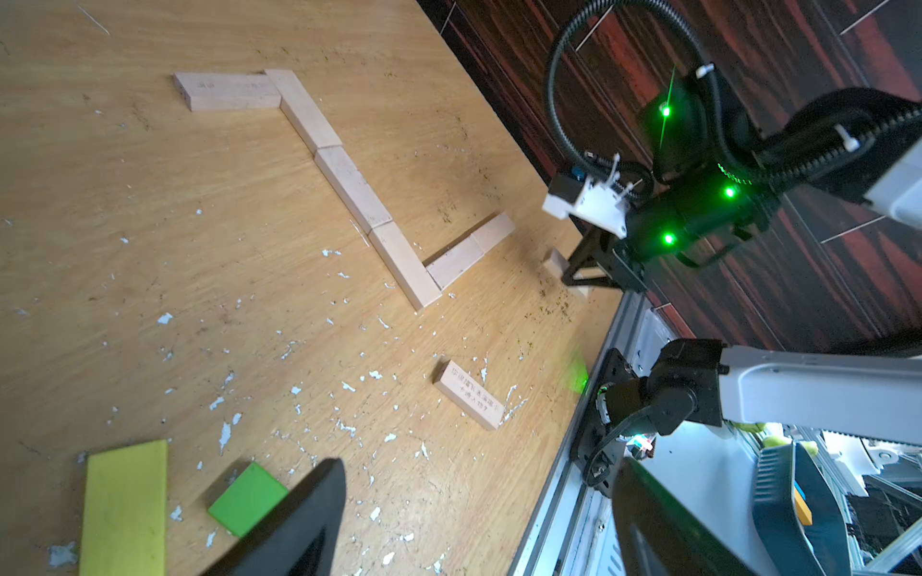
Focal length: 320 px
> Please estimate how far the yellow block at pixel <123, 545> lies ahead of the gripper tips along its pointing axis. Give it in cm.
about 2.7 centimetres
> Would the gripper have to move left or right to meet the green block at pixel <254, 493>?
left
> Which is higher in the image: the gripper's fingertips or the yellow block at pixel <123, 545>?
the gripper's fingertips
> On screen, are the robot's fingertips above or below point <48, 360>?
below
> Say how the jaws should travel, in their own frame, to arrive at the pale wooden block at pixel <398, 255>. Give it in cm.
left: 7.2 centimetres; down: 2.9 centimetres; forward: 24.4 centimetres
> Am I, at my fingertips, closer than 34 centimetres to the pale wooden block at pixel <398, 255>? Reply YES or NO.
YES
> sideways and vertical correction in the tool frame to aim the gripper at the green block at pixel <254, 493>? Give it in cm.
left: 13.0 centimetres; down: 10.1 centimetres
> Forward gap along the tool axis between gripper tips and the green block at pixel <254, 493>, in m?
about 0.059 metres
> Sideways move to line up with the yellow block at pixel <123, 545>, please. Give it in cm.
left: 17.2 centimetres
